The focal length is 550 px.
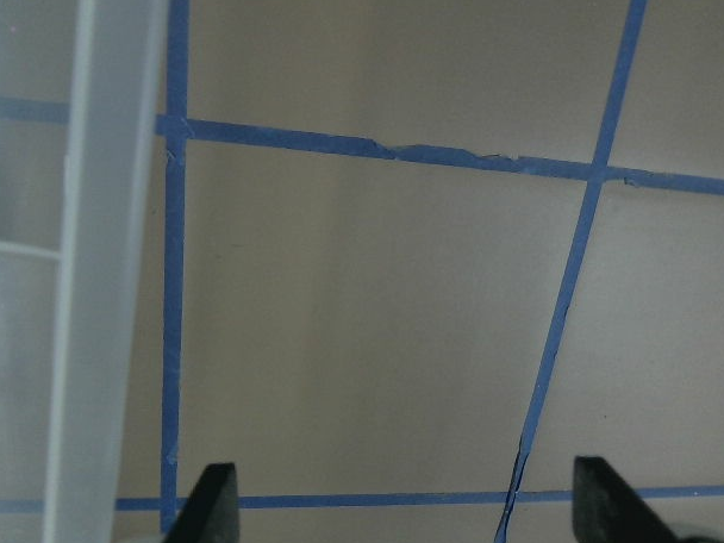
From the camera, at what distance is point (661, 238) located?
0.349 m

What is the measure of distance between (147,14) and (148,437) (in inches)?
9.42

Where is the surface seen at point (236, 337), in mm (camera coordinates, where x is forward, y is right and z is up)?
(326, -74, -39)

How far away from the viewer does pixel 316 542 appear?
390mm

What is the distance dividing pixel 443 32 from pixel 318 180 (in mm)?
101

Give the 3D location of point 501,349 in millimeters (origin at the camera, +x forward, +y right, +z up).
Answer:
(358, 91, -51)

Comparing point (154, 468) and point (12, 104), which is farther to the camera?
point (154, 468)

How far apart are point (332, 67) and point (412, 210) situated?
0.292 ft

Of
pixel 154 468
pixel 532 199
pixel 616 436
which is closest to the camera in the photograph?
pixel 532 199

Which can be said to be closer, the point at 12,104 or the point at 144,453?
the point at 12,104

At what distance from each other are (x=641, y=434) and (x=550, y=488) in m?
0.078

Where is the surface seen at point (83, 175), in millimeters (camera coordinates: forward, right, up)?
(281, -142, 49)

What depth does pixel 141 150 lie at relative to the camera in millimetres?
281

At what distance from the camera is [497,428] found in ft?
1.247

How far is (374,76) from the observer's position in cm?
28.7

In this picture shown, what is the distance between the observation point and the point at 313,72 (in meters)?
0.282

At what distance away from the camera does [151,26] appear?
263 millimetres

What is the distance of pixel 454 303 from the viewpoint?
0.341 metres

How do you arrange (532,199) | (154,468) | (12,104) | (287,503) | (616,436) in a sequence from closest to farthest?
(12,104)
(532,199)
(154,468)
(287,503)
(616,436)

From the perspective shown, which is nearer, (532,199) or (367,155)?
(367,155)

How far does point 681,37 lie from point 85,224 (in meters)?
0.342

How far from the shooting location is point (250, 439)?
352 millimetres

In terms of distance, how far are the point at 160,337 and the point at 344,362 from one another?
0.110m
